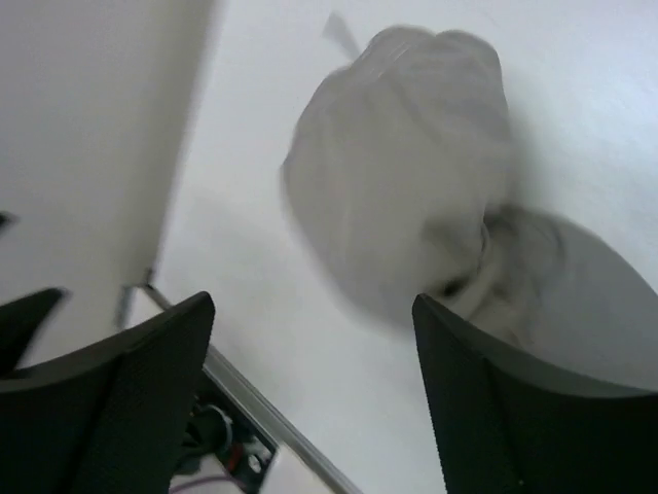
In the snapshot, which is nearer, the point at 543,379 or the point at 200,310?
the point at 543,379

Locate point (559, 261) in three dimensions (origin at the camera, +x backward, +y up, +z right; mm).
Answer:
(-327, -7, 188)

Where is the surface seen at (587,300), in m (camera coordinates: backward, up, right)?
(-0.317, -0.037, 0.205)

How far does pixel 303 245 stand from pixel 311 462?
0.271m

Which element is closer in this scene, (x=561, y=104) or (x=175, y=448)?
(x=175, y=448)

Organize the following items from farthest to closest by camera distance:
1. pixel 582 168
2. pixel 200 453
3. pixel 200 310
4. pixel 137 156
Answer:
1. pixel 137 156
2. pixel 200 453
3. pixel 582 168
4. pixel 200 310

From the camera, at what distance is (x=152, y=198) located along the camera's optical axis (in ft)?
2.309

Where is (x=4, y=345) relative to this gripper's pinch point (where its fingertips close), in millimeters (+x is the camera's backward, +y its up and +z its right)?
(-121, -46, -214)

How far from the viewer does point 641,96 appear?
0.290m

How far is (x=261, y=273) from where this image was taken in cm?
53.5

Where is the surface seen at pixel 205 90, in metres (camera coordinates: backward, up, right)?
(-0.587, 0.239, -0.182)

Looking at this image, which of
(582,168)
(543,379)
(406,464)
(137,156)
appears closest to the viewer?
(543,379)

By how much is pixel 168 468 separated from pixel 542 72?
37.1cm

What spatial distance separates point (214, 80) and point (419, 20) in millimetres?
315

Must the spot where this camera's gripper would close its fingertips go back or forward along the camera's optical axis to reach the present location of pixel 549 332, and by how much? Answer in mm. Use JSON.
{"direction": "forward", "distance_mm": 185}

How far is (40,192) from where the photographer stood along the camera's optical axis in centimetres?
56.7

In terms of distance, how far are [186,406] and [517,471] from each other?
93 millimetres

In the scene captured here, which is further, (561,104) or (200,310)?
(561,104)

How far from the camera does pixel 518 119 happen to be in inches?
13.33

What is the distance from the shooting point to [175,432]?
111mm

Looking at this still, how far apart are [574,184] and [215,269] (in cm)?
46.2

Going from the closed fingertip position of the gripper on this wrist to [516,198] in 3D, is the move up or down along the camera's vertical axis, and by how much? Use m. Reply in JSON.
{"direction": "up", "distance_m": 0.064}

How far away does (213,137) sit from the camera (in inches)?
22.83

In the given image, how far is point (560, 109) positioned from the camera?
1.051 ft

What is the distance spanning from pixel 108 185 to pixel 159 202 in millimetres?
96

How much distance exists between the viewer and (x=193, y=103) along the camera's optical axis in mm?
606

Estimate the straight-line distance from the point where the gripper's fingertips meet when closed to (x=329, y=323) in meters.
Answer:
0.330
